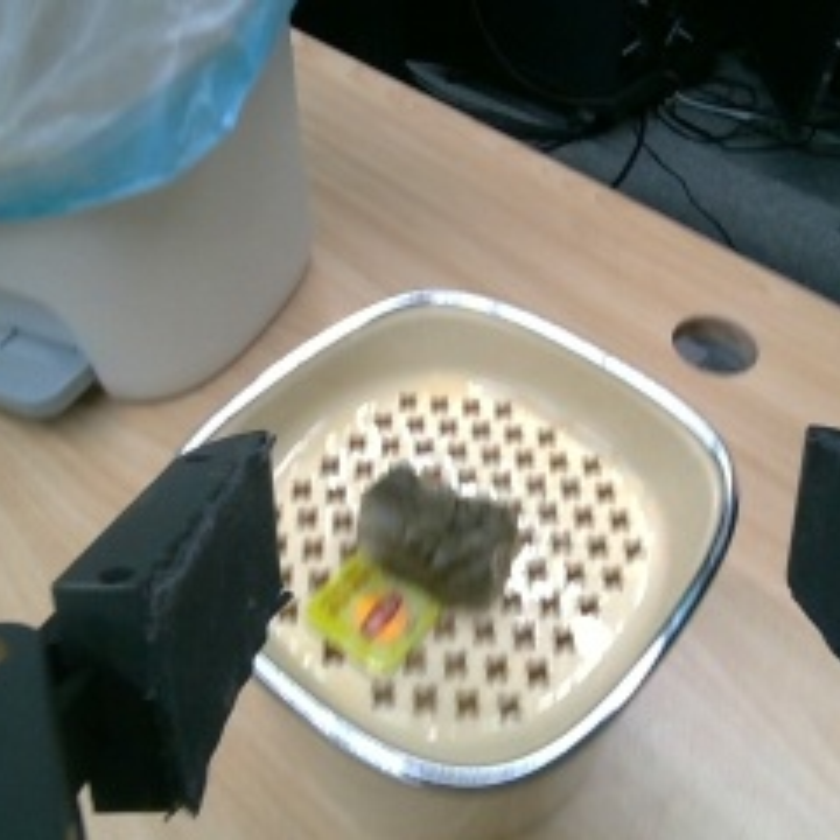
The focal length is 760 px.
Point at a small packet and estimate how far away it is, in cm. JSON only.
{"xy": [372, 614], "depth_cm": 20.8}
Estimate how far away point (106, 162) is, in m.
0.28
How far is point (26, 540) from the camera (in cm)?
34.1
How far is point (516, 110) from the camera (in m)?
1.76
